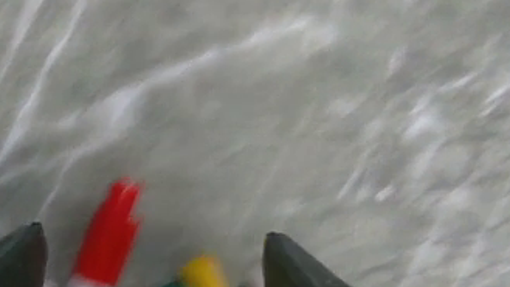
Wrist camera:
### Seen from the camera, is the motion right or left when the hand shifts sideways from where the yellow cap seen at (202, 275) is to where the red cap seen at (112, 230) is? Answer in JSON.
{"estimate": "left"}

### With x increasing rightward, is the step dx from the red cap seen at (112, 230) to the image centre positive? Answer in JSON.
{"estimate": "yes"}

